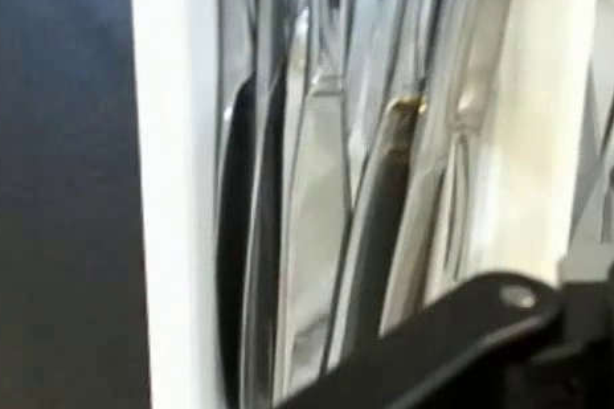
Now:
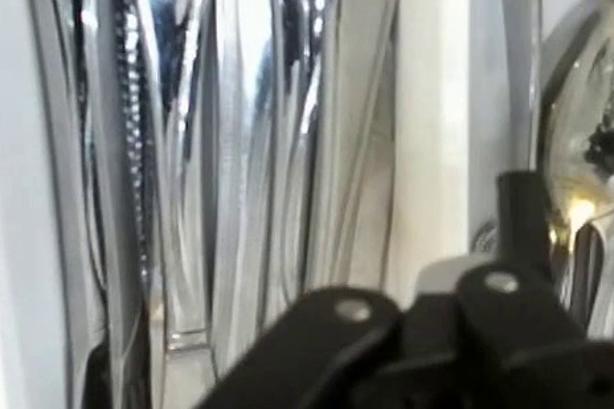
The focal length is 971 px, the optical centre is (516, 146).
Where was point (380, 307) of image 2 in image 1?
on the gripper
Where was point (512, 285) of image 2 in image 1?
on the gripper
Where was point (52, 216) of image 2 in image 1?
out of view
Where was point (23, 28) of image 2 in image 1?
out of view
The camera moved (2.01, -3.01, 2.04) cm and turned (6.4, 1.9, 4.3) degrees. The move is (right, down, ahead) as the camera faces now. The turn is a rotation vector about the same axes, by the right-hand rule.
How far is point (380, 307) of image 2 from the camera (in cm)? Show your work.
In image 1: it moves with the camera, so can't triangulate
Depth by eye ~ 11.8 cm
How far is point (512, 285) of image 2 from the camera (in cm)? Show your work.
In image 1: it moves with the camera, so can't triangulate
Depth by eye ~ 12.4 cm
